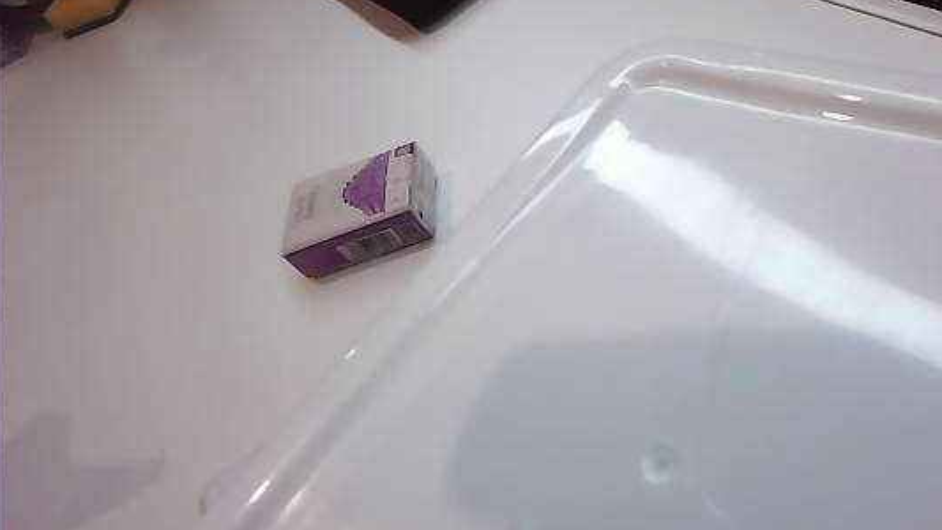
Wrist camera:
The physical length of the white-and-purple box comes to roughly 80 mm.
